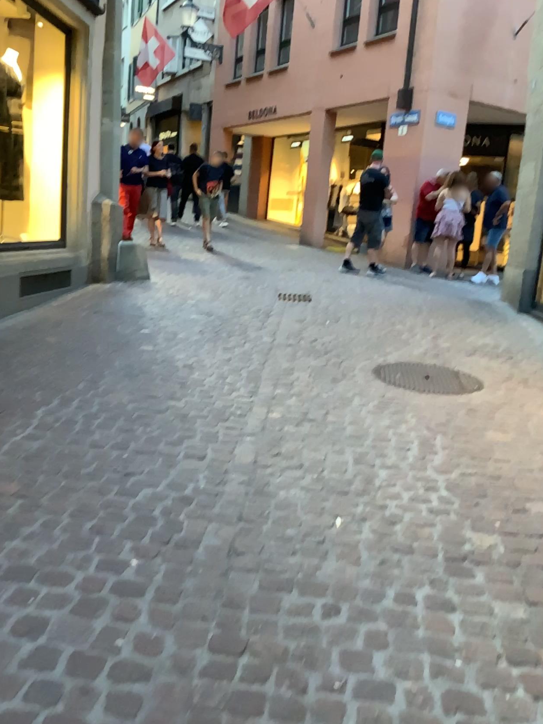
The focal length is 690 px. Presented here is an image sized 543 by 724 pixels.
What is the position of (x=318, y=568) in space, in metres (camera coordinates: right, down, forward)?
(0.16, 0.68, 2.29)

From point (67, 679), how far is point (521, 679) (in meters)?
1.17

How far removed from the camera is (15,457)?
2.90m

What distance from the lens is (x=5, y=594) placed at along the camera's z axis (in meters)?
2.00

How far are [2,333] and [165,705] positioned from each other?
3.63 m

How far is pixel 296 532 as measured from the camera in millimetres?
2518

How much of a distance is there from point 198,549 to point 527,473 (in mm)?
1643

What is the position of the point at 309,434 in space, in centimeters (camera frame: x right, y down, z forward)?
(19, 37, 350)

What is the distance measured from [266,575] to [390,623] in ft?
1.38

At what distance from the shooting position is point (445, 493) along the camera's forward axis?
2923 mm

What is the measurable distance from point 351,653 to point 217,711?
42 cm

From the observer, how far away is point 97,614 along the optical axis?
1.96 metres

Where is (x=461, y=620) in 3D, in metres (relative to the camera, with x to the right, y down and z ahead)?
(0.57, 0.77, 2.07)

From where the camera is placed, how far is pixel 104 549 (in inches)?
90.1

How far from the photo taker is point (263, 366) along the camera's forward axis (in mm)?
4616

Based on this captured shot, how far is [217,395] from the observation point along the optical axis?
3.96 m

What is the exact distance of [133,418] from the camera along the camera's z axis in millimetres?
3483

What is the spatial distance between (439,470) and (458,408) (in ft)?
3.36
